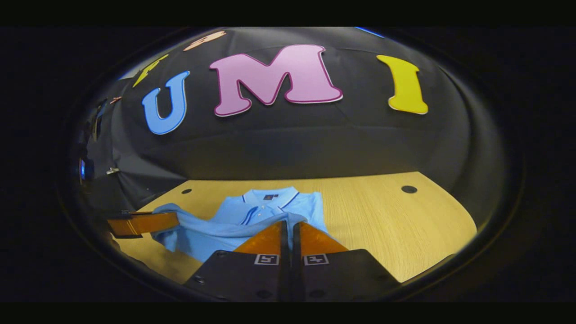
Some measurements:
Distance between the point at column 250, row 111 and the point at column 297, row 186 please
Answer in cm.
Approx. 33.6 cm.
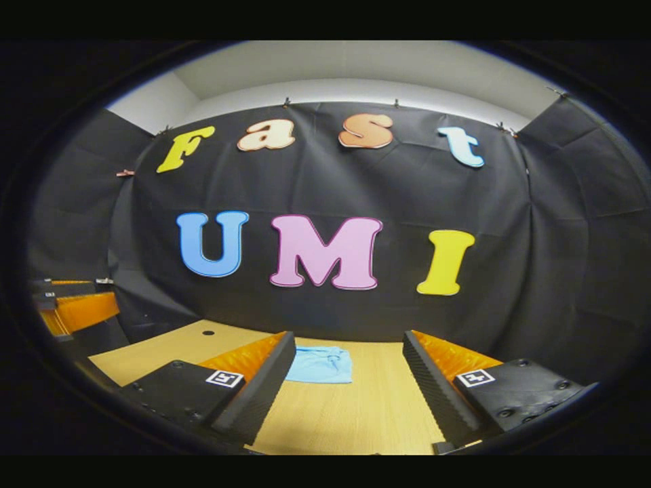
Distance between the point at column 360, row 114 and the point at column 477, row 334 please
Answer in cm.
Approx. 114.7 cm.
